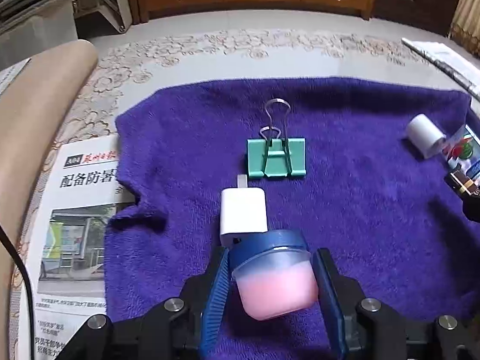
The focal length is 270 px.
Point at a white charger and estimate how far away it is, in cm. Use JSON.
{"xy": [243, 206], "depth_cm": 14.4}
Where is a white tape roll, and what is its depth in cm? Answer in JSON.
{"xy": [424, 134], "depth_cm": 20.7}
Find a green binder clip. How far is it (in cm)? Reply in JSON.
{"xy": [271, 155], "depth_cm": 18.4}
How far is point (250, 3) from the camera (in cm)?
155.2
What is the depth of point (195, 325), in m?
0.069
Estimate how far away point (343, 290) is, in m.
0.085
